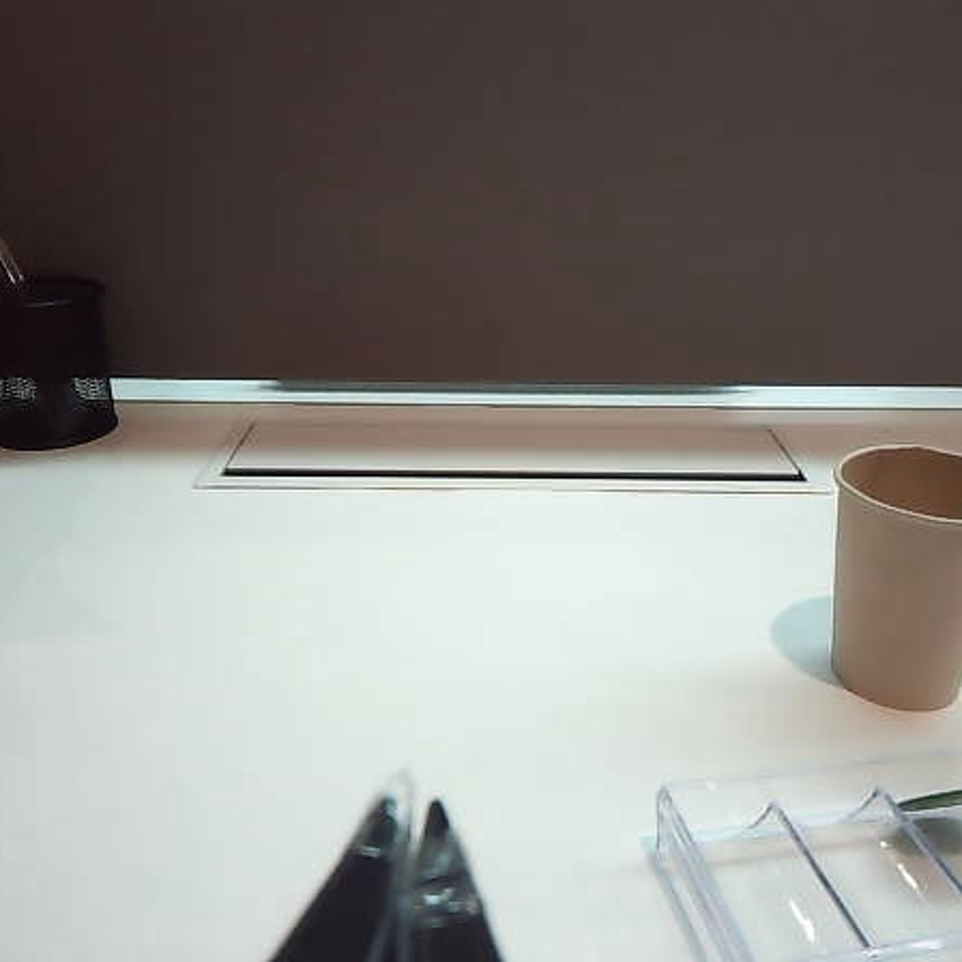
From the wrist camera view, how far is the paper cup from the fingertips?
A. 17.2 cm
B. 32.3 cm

B

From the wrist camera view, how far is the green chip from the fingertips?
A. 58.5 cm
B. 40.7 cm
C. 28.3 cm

C

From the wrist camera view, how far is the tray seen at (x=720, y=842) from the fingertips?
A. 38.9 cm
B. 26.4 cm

B

